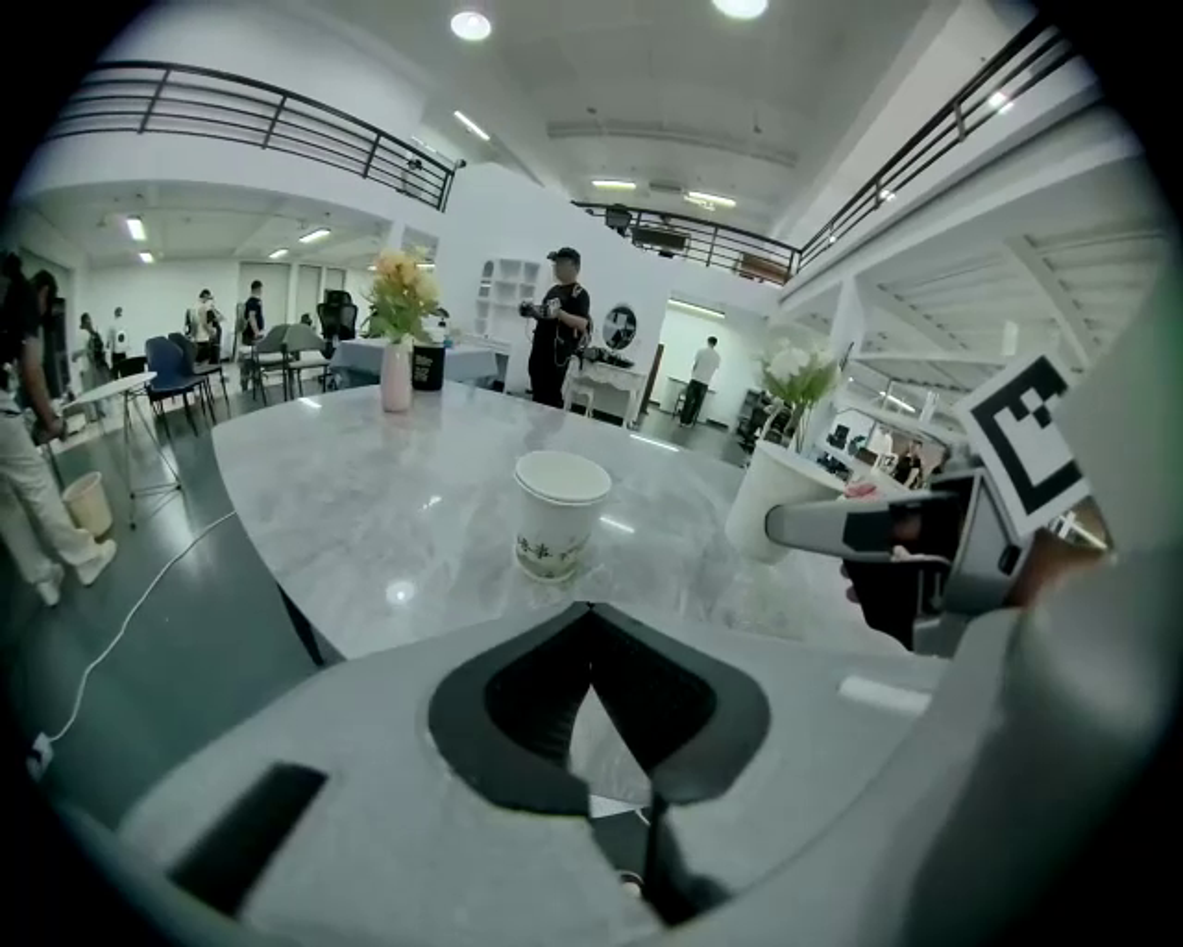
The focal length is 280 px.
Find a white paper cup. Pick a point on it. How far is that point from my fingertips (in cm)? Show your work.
Where the fingertips would meet: pixel (610, 596), depth ≈ 11.0 cm
White paper cup: pixel (564, 489), depth ≈ 17.6 cm
Forward = object depth − fingertip depth = 17.6 − 11.0 = 6.6 cm
Right of the fingertips ≈ -2.5 cm
Down from the fingertips ≈ -4.0 cm
Total distance = √(forward² + right² + down²) = √(6.6² + (-2.5)² + (-4.0)²) = 8.1 cm
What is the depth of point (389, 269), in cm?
34.1
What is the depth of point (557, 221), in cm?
269.5
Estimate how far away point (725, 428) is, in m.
4.553
